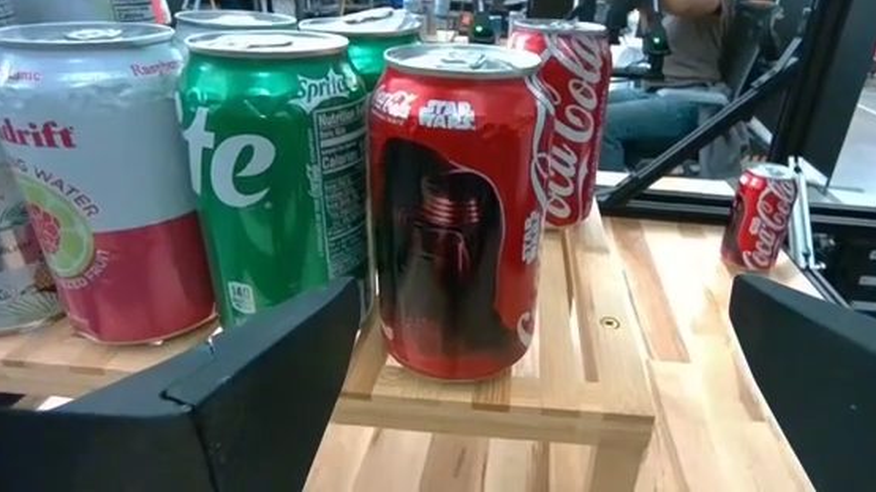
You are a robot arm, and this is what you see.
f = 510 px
* **lateral correction for the green can at (x=272, y=94):** left
* **the green can at (x=272, y=94) along-axis offset from the gripper tips:** 66 mm
